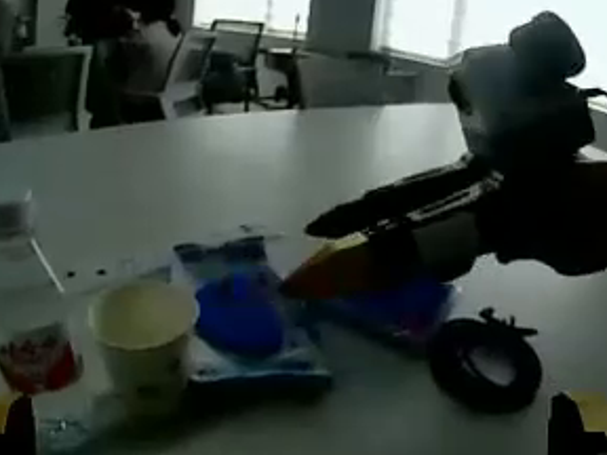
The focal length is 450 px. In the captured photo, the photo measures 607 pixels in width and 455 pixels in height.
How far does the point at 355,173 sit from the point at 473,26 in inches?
73.93

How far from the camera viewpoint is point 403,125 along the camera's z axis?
1.11 meters

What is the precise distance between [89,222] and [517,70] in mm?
516

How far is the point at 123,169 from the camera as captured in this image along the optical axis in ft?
2.29

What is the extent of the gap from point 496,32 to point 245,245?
214.7 centimetres

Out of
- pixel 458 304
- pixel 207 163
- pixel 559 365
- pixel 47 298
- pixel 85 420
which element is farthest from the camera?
pixel 207 163

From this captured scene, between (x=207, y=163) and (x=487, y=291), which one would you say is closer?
(x=487, y=291)

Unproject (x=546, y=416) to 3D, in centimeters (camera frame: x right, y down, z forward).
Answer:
(19.7, 15.9, 30.4)

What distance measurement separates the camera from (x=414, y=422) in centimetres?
30.6

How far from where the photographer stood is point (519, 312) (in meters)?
0.43

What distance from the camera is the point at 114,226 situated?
1.731 feet

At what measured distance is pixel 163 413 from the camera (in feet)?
0.96

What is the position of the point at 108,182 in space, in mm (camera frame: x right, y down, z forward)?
(-304, -66, 648)

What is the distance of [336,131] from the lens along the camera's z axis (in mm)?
1001

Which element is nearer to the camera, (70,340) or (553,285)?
(70,340)

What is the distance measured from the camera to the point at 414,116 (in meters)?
1.22

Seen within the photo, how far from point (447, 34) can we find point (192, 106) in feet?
4.81

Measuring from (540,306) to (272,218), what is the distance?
35.1 centimetres

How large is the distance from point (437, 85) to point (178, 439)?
2436mm

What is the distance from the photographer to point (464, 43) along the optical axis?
7.188 feet

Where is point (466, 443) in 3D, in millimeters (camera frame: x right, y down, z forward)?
(118, 162, 287)

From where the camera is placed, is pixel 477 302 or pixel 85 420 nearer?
pixel 85 420

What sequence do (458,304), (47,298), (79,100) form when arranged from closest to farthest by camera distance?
1. (47,298)
2. (458,304)
3. (79,100)
